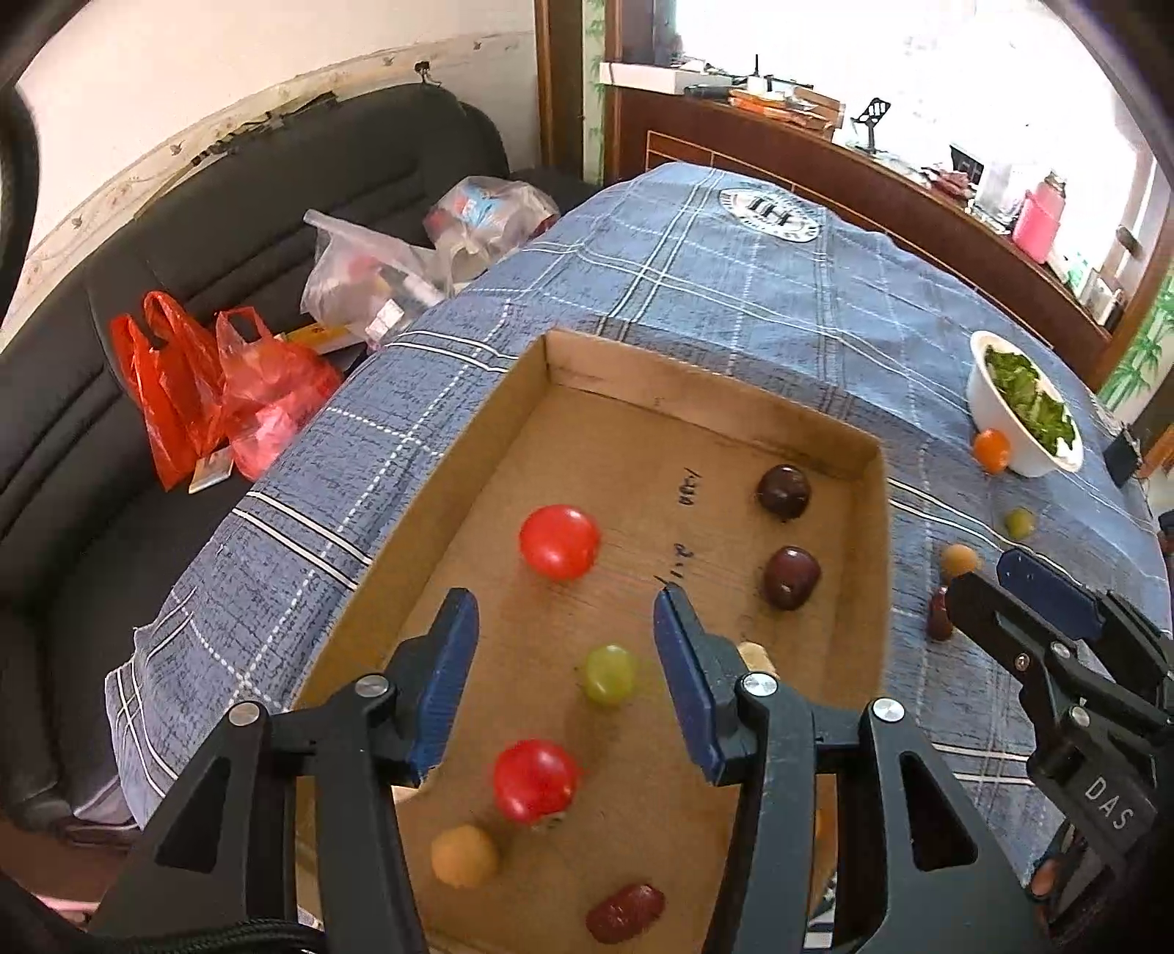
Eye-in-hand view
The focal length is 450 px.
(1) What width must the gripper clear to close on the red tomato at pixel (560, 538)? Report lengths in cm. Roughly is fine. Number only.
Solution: 3
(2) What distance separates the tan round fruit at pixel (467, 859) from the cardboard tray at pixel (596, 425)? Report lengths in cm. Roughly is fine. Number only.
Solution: 22
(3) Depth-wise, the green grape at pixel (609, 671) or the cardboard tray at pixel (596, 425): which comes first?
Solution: green grape
